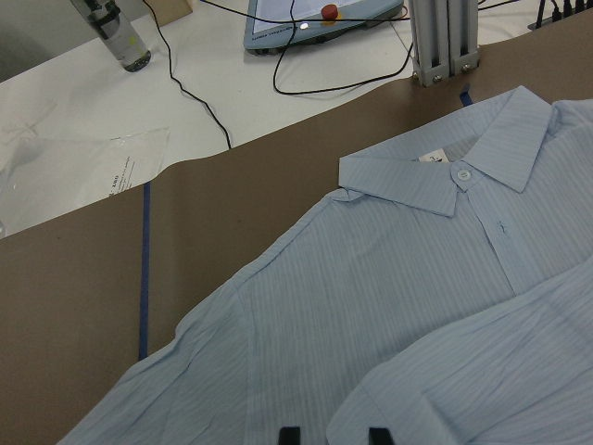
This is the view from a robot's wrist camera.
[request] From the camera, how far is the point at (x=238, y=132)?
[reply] 28.6 inches.
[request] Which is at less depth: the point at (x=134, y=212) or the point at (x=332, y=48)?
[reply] The point at (x=134, y=212).
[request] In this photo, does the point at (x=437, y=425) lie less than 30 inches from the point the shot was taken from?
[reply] Yes.
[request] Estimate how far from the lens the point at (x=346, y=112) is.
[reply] 20.4 inches.
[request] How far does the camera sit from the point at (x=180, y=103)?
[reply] 32.5 inches.
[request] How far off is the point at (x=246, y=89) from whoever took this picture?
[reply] 30.7 inches.
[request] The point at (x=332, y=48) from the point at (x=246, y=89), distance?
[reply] 6.7 inches.
